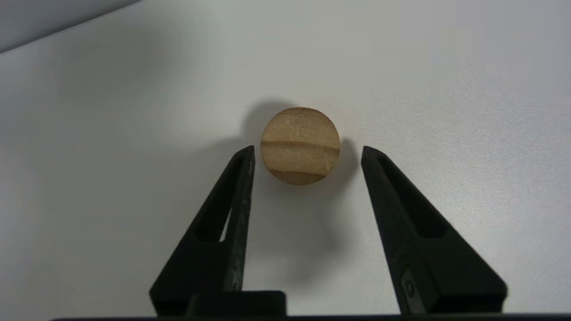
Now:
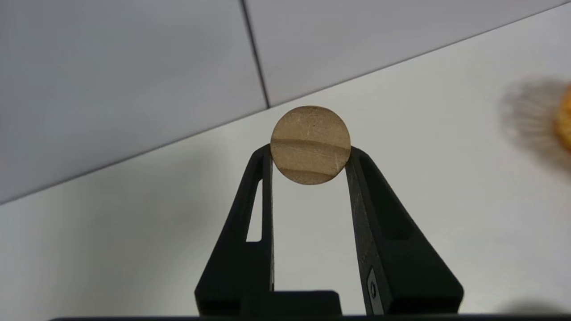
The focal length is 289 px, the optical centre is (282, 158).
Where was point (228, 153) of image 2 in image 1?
[197, 65]
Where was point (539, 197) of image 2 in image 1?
out of view
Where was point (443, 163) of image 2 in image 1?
out of view
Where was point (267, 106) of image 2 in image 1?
out of view
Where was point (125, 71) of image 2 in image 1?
out of view
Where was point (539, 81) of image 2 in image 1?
out of view
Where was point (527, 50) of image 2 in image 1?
out of view
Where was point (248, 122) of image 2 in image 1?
out of view
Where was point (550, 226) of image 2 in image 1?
out of view
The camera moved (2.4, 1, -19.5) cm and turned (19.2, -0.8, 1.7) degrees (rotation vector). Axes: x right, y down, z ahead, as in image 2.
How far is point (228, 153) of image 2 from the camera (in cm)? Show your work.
Same point in image 1: (197, 65)
Lens distortion: small
With the camera's turn undone = (197, 65) rotated by (-19.2, 0.8, -1.7) degrees = (204, 167)
Parallax in x = 204 - 228 = -24 px
Pixels from centre = 204 - 282 = -78 px
Depth = (focal length * move right - pixels from centre * move ahead) / parallax = (289 * 2.4 - (-78) * (-19.5)) / (-24) = (693.6 - 1521) / (-24) = -827.4 / (-24) = 34.5 cm
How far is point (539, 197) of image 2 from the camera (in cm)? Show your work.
Same point in image 1: out of view, so can't triangulate
Estimated depth ~ 31.1 cm
